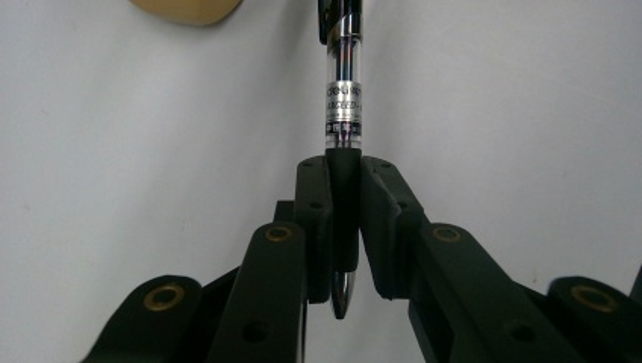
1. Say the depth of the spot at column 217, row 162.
15.4 cm
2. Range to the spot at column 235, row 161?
15.4 cm
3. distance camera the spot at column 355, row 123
9.0 cm
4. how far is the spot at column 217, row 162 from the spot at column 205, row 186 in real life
1.3 cm
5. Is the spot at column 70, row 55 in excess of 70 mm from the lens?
yes
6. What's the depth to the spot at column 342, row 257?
9.3 cm
